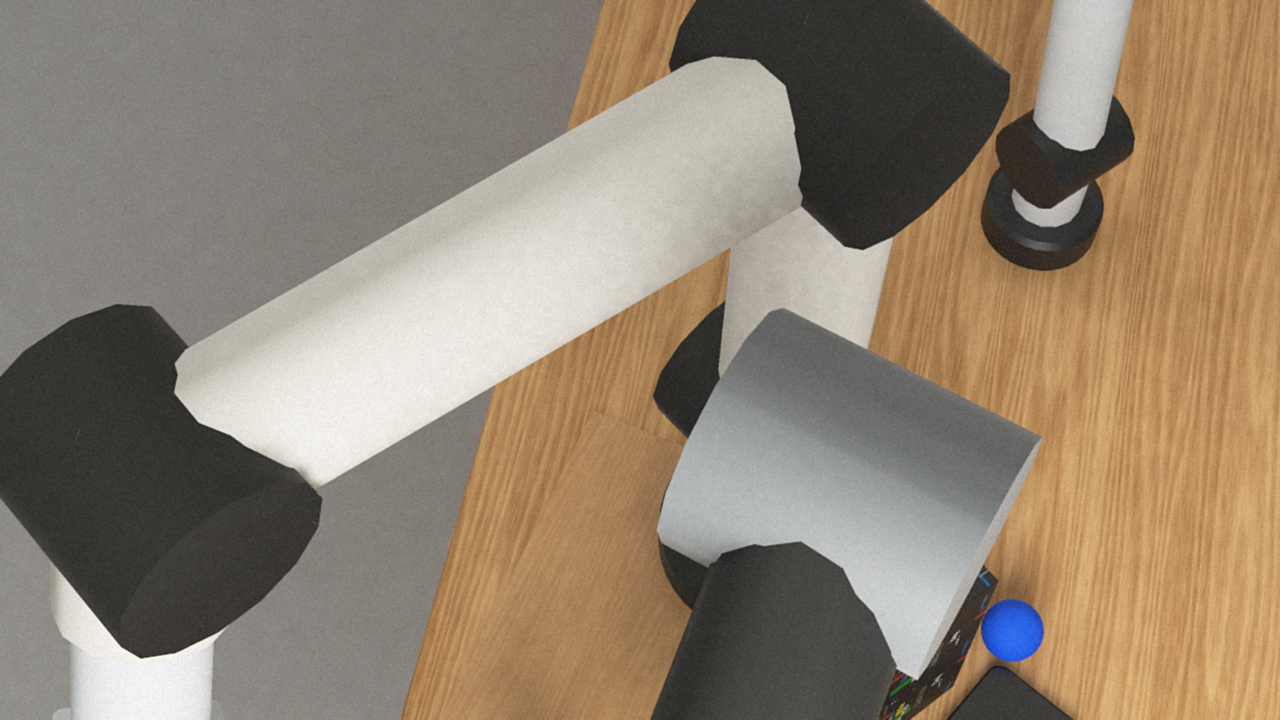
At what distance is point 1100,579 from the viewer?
1.42 metres

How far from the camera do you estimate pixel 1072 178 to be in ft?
4.69

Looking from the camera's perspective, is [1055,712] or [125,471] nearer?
[125,471]

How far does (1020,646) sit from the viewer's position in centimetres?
135.9

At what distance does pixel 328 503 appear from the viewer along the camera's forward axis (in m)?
2.33

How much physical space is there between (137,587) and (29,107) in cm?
182.7

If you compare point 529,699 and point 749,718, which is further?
point 529,699

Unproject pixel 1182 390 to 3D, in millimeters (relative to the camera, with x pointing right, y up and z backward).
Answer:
(375, -21, -1485)

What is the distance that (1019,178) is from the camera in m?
1.46

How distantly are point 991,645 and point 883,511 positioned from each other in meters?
0.66

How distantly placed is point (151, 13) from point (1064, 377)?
1.52 m

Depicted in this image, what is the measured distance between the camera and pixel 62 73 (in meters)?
2.59

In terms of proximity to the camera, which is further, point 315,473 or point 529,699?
point 529,699

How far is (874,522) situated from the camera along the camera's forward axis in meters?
0.74

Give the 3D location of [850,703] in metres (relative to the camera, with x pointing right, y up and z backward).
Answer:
(0.073, -0.119, -0.744)

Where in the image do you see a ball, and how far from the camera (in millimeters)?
(1012, 630), 1358 millimeters

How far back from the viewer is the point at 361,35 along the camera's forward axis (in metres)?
2.63

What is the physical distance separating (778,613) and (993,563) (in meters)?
0.71
